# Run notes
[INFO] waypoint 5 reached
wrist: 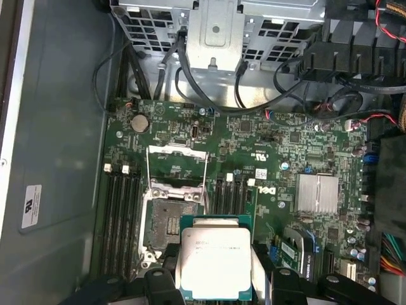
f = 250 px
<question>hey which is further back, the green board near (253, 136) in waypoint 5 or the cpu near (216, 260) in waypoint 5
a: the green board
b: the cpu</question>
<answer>a</answer>
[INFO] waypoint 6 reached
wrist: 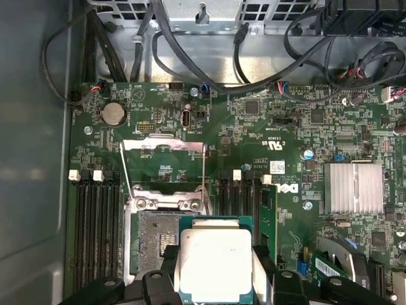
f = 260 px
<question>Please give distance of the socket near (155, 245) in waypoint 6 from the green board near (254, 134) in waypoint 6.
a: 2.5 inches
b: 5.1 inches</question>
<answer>b</answer>
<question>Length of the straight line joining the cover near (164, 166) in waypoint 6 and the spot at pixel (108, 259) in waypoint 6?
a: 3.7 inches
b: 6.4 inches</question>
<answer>a</answer>
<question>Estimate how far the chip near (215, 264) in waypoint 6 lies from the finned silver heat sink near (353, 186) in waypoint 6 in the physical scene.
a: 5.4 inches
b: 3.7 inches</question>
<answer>a</answer>
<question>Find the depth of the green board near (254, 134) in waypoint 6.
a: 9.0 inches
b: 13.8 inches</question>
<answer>a</answer>
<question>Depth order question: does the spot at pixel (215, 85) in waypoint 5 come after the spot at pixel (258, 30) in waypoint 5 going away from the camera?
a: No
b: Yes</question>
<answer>b</answer>
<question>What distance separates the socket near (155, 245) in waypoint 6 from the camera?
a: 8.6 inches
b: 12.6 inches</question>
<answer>a</answer>
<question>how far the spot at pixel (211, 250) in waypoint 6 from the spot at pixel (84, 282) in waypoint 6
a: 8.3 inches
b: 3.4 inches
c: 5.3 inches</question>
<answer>c</answer>
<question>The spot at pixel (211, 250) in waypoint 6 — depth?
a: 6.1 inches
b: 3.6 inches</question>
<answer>a</answer>
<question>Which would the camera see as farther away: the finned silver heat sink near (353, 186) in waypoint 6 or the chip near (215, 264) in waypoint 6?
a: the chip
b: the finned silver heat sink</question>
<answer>b</answer>
